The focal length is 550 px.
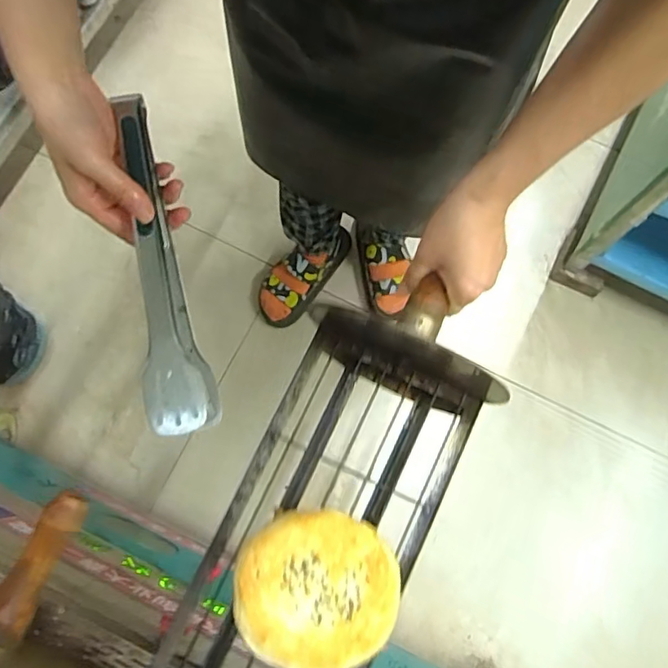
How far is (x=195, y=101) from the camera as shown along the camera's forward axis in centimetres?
130.8

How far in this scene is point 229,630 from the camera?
497 mm

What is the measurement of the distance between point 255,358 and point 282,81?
65.8cm

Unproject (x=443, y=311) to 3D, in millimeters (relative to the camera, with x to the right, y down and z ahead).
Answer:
(95, -19, 476)

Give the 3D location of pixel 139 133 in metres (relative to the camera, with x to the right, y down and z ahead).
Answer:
(-0.154, -0.159, 0.456)

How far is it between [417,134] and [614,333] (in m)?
0.788

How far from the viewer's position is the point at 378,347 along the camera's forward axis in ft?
1.626

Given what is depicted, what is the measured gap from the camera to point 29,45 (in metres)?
0.393

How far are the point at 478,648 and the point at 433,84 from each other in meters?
0.998

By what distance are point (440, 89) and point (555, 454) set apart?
33.83 inches

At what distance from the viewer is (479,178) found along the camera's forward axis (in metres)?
0.427

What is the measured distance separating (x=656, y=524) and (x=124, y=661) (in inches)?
40.53

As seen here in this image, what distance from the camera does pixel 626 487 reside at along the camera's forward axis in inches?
43.83

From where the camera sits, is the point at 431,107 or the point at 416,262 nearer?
the point at 416,262

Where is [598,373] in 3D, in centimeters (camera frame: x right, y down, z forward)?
(57.4, 8.6, 116.9)

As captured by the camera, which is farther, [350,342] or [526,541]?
[526,541]

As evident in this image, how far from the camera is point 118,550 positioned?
72.6cm

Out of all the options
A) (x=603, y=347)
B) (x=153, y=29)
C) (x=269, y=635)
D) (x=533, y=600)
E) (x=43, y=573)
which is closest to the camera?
(x=269, y=635)

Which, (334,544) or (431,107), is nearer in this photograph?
(334,544)

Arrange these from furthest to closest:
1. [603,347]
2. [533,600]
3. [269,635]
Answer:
[603,347] → [533,600] → [269,635]

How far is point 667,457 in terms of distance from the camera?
3.644 ft

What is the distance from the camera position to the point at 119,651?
20.60 inches

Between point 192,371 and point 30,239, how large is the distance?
0.993 m
